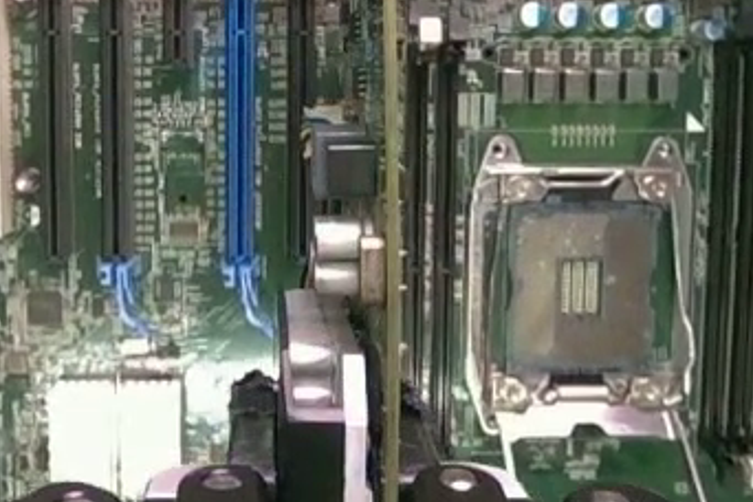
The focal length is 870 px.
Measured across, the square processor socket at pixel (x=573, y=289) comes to 55 millimetres.
